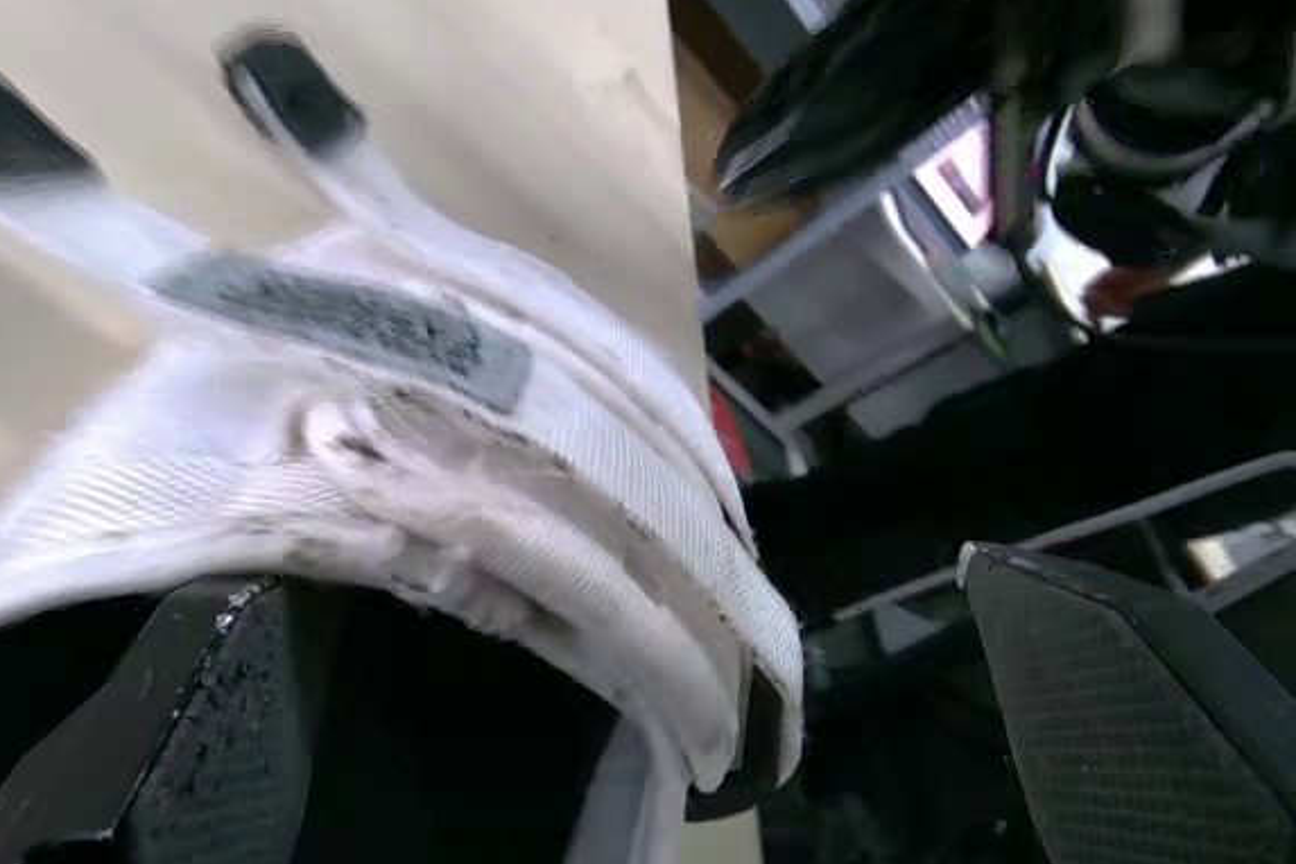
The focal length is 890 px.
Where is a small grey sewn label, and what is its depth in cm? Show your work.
Pixel: (378, 326)
Endpoints: (184, 263), (524, 378)
Apparent size = √((524 − 184)² + (378 − 263)²) = 359 px
Real size ≈ 3.9 cm
Depth = focal length × real size ÷ apparent size = 890 × 3.9 ÷ 359 = 9.7 cm
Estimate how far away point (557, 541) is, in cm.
8.9
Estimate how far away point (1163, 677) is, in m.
0.07
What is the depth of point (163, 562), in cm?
7.9
